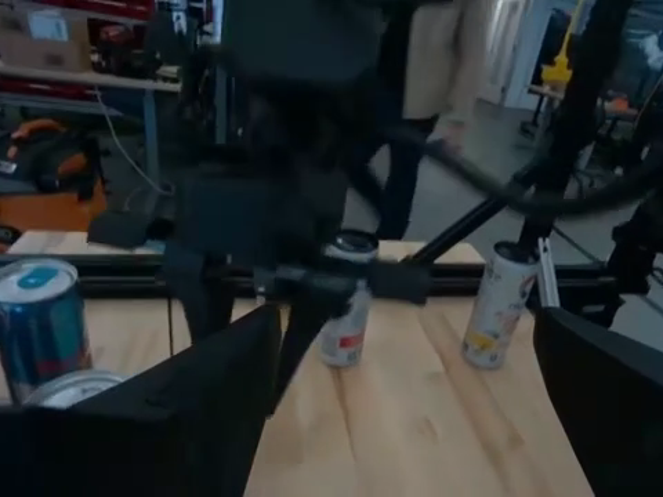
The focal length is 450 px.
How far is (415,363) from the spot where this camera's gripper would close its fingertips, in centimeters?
46.8

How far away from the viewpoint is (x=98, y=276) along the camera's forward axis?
63.2cm

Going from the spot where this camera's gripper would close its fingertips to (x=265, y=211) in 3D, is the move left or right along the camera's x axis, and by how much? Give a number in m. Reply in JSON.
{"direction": "left", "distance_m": 0.049}

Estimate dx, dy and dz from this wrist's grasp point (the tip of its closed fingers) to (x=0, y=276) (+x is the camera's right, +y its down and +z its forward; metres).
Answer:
(-0.243, -0.001, 0.216)

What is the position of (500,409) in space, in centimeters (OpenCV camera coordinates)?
(19.4, 18.5, 49.3)

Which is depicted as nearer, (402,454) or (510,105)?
(402,454)

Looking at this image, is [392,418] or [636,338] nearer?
[392,418]

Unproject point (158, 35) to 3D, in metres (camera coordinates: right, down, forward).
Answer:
(-0.937, -1.164, 2.547)

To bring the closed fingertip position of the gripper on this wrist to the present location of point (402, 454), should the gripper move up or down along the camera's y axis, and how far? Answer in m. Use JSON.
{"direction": "down", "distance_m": 0.182}

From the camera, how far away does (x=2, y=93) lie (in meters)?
3.27

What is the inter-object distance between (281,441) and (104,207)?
2024 mm

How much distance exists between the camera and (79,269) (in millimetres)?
638

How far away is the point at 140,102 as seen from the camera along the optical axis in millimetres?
3003

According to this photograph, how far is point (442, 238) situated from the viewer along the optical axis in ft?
2.15

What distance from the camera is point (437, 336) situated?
23.80 inches

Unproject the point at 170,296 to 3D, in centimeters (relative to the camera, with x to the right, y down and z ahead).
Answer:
(-21.3, 6.4, 62.3)

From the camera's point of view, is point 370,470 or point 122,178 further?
point 122,178

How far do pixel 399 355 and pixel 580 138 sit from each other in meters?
0.39

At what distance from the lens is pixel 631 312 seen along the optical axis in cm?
231.0

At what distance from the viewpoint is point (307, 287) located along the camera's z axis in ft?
0.76

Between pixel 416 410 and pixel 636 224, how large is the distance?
1.829 ft

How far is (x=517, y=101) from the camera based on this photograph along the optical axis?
575.2 centimetres

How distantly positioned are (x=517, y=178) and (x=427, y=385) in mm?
329

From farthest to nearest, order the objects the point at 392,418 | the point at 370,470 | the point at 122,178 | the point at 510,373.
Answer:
the point at 122,178 > the point at 510,373 > the point at 392,418 > the point at 370,470

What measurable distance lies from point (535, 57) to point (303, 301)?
6.40m

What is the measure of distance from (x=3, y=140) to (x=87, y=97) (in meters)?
1.35

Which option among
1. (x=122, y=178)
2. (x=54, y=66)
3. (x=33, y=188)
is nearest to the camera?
(x=33, y=188)
